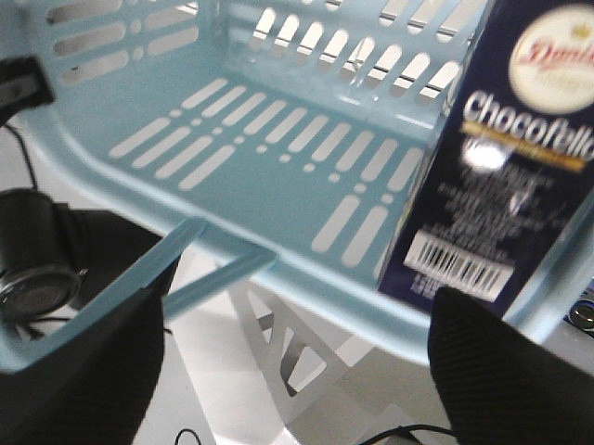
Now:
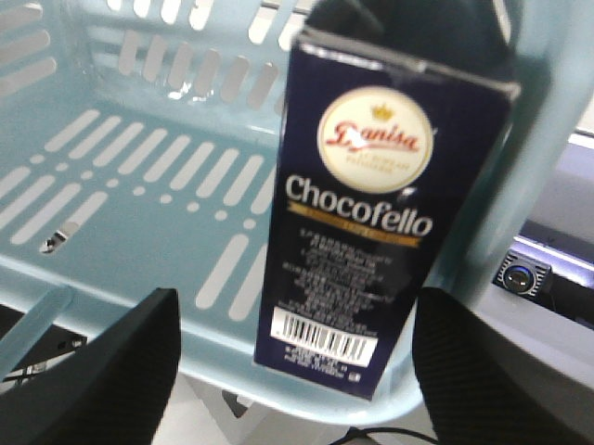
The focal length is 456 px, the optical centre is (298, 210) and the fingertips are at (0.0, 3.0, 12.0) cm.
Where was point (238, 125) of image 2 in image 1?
[351, 103]
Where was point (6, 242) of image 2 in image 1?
[152, 175]
